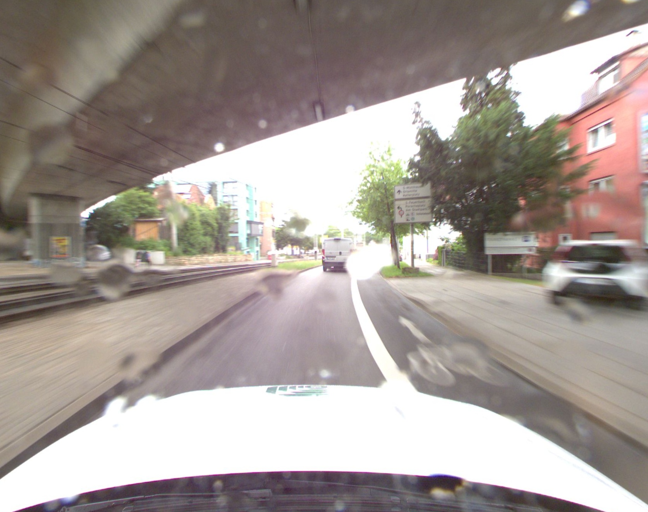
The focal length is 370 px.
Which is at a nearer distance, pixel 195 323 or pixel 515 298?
pixel 195 323

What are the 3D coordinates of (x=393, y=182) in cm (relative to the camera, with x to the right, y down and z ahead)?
(434, -467, 2440)

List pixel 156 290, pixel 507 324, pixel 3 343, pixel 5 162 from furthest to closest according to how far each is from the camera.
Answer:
pixel 5 162
pixel 156 290
pixel 507 324
pixel 3 343

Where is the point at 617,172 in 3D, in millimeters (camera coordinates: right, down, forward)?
(14164, -4073, 19495)

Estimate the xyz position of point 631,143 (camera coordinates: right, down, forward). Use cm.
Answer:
(1407, -519, 1850)

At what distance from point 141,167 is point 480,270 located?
782 inches

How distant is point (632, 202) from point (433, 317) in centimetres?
1641

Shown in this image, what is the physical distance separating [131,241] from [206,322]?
46481 mm

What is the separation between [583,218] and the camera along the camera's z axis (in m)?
22.4

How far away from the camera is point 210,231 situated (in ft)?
176

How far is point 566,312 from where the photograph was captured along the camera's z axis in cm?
797

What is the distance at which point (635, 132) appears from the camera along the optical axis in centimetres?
1818

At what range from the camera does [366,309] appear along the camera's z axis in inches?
354

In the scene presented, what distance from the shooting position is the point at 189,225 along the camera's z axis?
4774cm

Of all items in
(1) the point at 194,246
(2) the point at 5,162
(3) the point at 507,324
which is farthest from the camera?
(1) the point at 194,246

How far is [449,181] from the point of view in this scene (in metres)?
18.1

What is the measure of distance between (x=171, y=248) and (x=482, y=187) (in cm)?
3900

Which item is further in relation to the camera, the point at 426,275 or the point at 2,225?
the point at 2,225

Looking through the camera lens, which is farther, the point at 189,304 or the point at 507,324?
the point at 189,304

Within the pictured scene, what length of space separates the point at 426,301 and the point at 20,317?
9.49 meters

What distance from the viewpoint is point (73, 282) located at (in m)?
16.2

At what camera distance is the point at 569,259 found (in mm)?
8820

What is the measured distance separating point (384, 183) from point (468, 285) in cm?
1245
